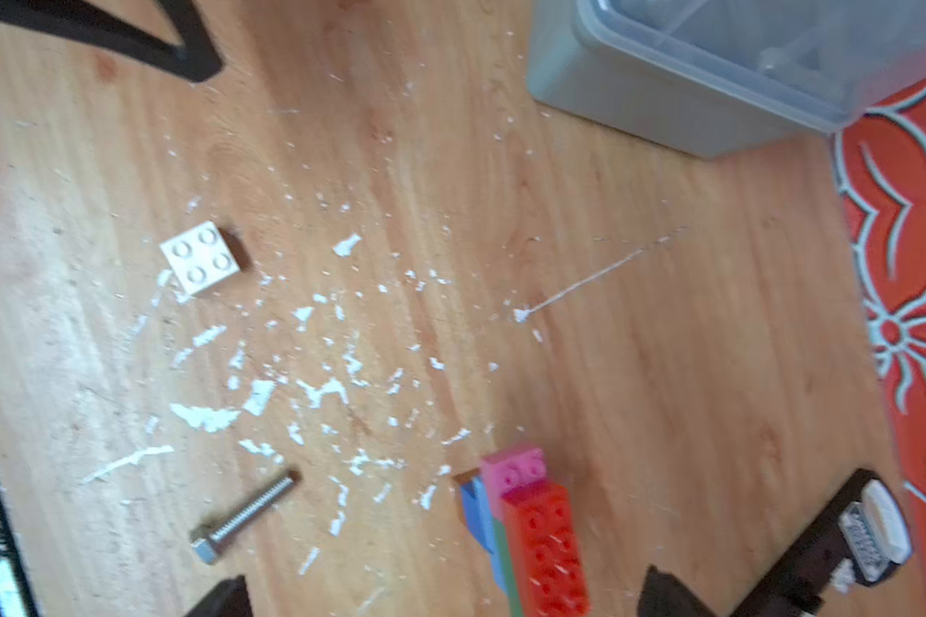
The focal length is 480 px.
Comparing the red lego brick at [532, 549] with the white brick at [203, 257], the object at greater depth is the white brick.
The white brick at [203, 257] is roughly 3.7 cm across.
